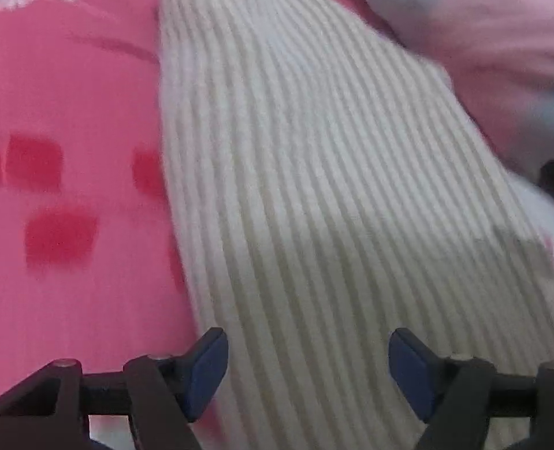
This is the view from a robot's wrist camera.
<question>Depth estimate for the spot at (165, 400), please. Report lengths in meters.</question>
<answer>0.081m</answer>
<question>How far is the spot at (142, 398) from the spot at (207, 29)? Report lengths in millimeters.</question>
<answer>266mm</answer>
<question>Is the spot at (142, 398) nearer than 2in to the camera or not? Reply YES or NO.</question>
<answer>NO</answer>
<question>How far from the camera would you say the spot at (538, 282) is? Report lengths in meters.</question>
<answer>0.222m</answer>
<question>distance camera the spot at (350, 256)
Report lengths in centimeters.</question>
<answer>21.2cm</answer>
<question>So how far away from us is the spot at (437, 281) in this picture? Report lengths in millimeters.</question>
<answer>215mm</answer>
